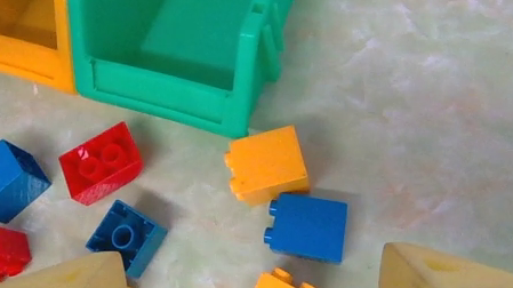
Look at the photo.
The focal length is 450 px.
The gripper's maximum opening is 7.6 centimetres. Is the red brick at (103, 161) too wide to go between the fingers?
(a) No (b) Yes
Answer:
a
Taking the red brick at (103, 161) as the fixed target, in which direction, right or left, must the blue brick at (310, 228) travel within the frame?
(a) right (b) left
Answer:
b
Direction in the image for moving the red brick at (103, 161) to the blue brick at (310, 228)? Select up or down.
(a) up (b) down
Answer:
b
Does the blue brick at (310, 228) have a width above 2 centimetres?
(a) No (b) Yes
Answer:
b
